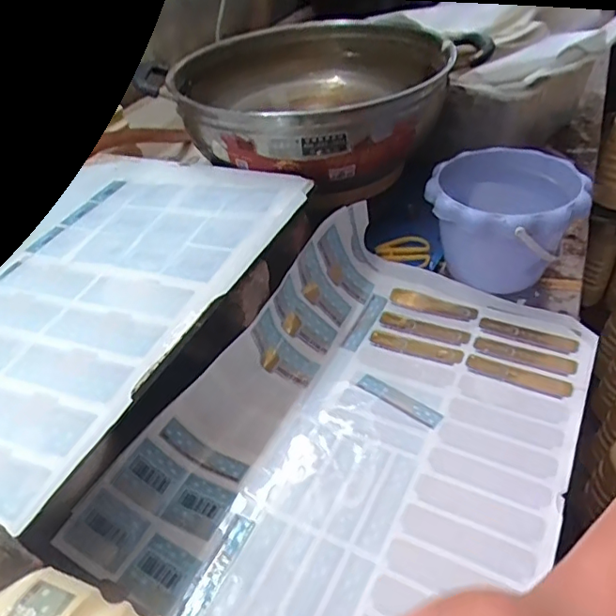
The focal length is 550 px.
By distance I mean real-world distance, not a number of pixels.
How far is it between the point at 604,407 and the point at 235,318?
2.998ft

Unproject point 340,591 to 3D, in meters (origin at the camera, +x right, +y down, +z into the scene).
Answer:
(0.022, 0.195, 0.377)

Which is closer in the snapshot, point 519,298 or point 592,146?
point 519,298

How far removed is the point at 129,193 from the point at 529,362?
435 millimetres

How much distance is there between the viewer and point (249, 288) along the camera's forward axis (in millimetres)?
465

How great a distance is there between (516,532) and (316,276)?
29.1cm

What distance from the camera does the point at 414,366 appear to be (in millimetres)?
527

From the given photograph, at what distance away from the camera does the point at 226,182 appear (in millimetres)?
560

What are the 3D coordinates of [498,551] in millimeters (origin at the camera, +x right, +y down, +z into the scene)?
(135, 172, 387)

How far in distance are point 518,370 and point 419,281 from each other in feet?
0.483

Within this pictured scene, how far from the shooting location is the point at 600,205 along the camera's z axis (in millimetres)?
1243

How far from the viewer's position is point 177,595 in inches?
15.13

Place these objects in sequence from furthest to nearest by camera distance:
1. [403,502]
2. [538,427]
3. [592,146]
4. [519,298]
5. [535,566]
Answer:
1. [592,146]
2. [519,298]
3. [538,427]
4. [403,502]
5. [535,566]

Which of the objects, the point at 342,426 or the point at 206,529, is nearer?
the point at 206,529

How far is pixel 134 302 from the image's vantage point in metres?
0.429

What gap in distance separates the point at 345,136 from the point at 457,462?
0.316 meters

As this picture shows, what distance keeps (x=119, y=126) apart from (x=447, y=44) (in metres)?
0.416

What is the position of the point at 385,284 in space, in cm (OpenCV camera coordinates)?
(8.6, -2.7, 60.6)

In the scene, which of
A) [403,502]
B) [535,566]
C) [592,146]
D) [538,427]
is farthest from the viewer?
[592,146]

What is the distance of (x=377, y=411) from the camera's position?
489 millimetres

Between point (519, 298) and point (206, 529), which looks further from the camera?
point (519, 298)

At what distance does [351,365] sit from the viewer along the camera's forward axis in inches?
21.08

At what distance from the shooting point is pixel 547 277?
0.613m
